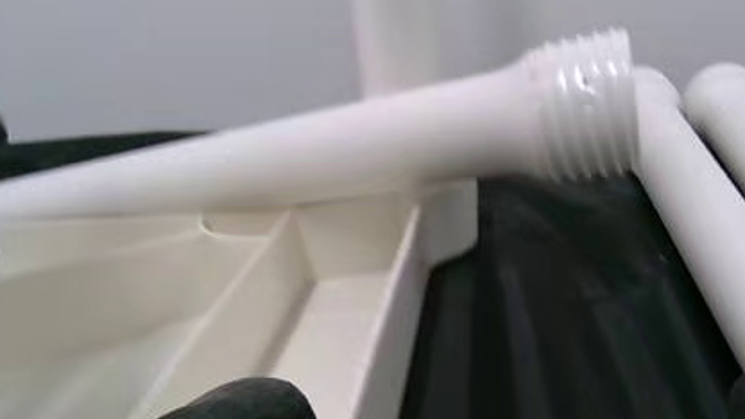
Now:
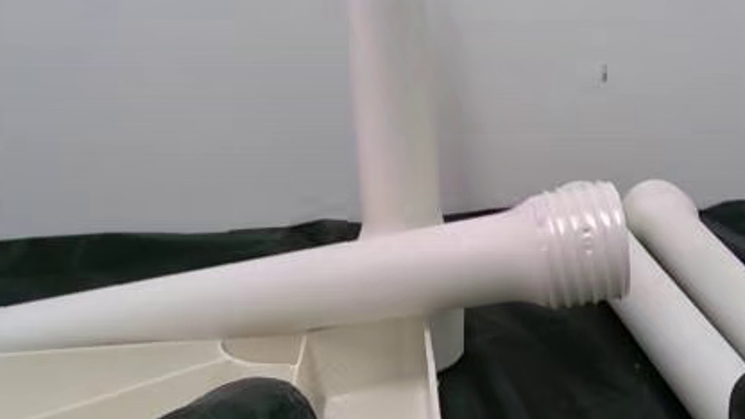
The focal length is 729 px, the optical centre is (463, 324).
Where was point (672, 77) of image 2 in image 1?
out of view
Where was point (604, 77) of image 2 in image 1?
out of view
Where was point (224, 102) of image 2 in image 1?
out of view
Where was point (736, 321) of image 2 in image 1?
out of view
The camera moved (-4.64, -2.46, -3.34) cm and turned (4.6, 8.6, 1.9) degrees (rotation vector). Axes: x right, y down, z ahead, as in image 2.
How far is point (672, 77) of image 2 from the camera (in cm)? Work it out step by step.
Match in image 1: out of view, so can't triangulate
Depth ~ 53.1 cm
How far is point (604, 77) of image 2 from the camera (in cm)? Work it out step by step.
Match in image 1: out of view, so can't triangulate
Depth ~ 52.8 cm
